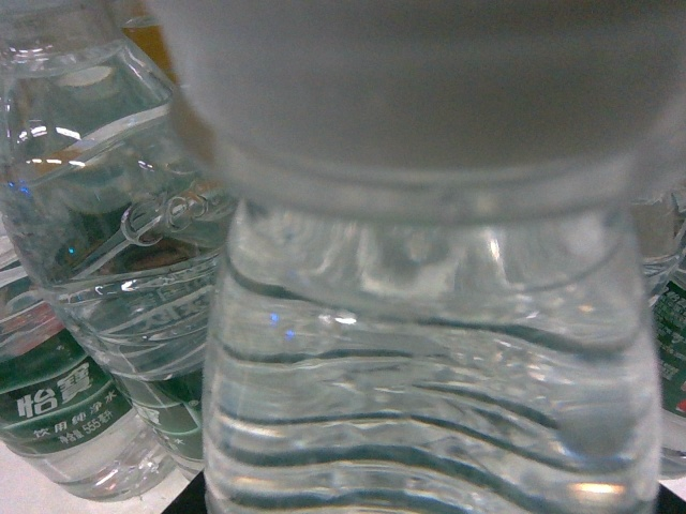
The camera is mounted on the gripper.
The distance between the lens and the spot at (181, 358) is 12.4cm.
The direct distance between the spot at (44, 335) and the spot at (125, 492) works out to 11.1cm.
The photo places the spot at (63, 349) at a depth of 14.7cm.
When the spot at (59, 344) and the spot at (189, 299) are compared by distance to the camera, the closer is the spot at (189, 299).
Between the spot at (35, 332) and the spot at (181, 358), the distance is 5.5cm.
Between the spot at (44, 335) and the spot at (125, 492), the object deeper in the scene is the spot at (125, 492).
The photo places the spot at (35, 332) at a depth of 13.8cm.
